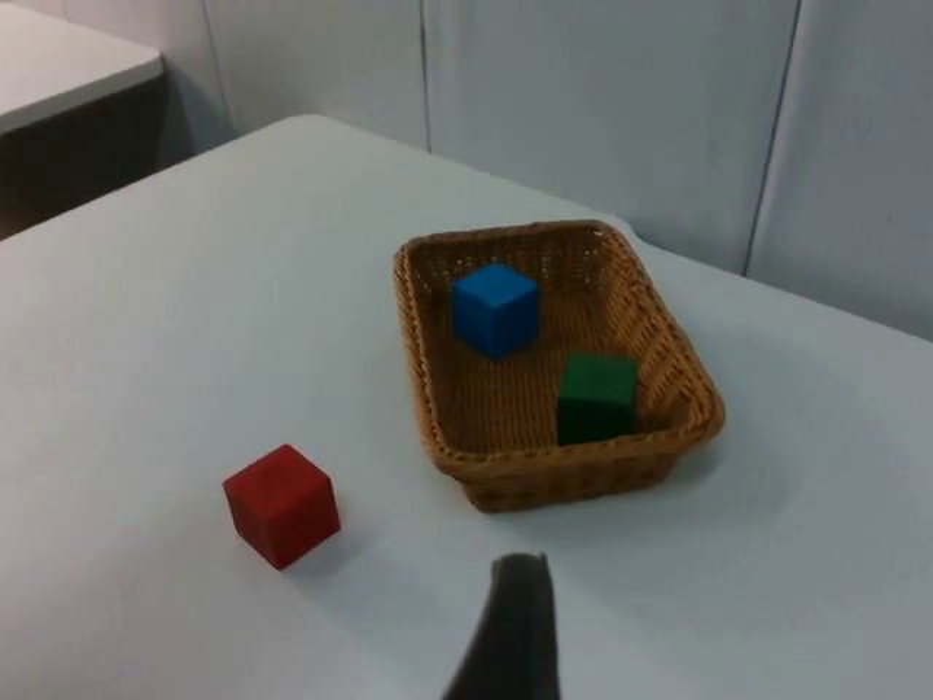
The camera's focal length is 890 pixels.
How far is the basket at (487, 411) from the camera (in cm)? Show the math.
Real span: about 19.6 cm
Opposite edges: (412, 384), (685, 335)
Apparent span = sqrt((685 - 412)^2 + (384 - 335)^2) = 277 px
Depth = focal length * real span / apparent span = 890 * 19.6 / 277 = 63.0 cm
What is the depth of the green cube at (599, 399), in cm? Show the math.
Real span: about 4.9 cm
Opposite edges: (559, 399), (634, 399)
Apparent span = 634 - 559 = 75 px
Depth = focal length * real span / apparent span = 890 * 4.9 / 75 = 58.1 cm
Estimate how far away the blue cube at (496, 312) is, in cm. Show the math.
Real span: about 7.8 cm
Opposite edges: (496, 264), (496, 359)
Apparent span = 359 - 264 = 95 px
Depth = focal length * real span / apparent span = 890 * 7.8 / 95 = 73.1 cm
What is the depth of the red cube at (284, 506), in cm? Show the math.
Real span: about 6.5 cm
Opposite edges: (255, 462), (311, 547)
Apparent span = sqrt((311 - 255)^2 + (547 - 462)^2) = 102 px
Depth = focal length * real span / apparent span = 890 * 6.5 / 102 = 56.7 cm
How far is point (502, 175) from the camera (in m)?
0.977
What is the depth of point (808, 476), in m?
0.611
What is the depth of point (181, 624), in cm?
53.4
